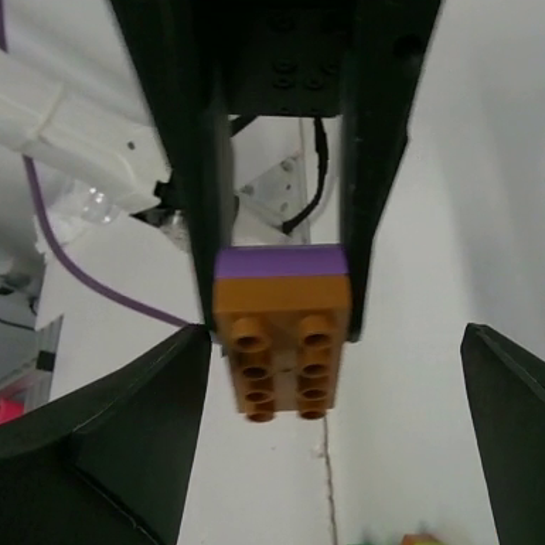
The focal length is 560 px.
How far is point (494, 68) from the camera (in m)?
0.493
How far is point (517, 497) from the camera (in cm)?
10.6
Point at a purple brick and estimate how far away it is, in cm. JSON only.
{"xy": [248, 261], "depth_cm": 13.8}
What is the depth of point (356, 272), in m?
0.152
